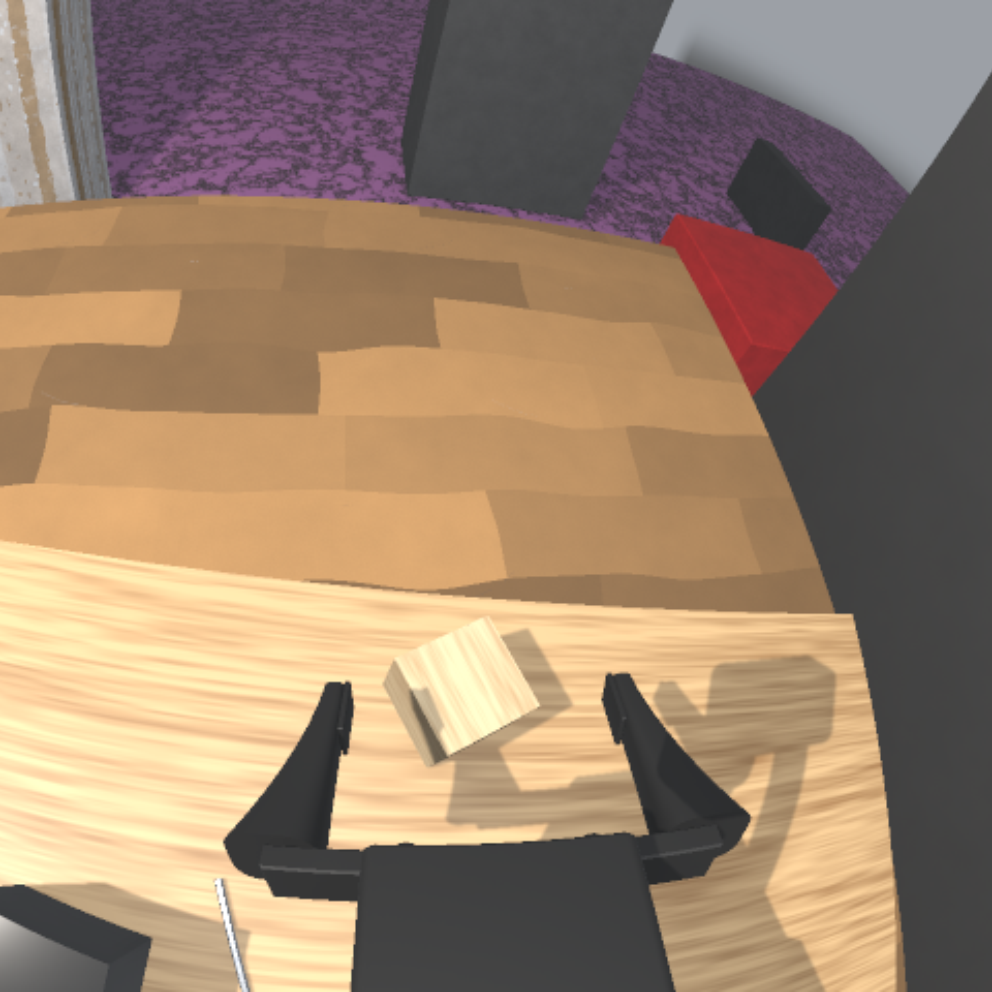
Query: Horizontal and vertical move so the jaws point at the block seen at [34, 945] in m?
Result: Left: 0.124 metres / down: 0.047 metres
Query: sideways offset the block seen at [457, 691] vs gripper
(Unit: m)
Result: Left: 0.004 metres
Query: Are my fingertips within 0.08 metres of pixel [441, 649]? (Y/N)
Result: Y
Query: Can you tell me how I should move the hand, sideways, vertically and forward or back, to get to pixel [127, 718] in m?
Result: Left: 0.127 metres / down: 0.046 metres / forward: 0.027 metres
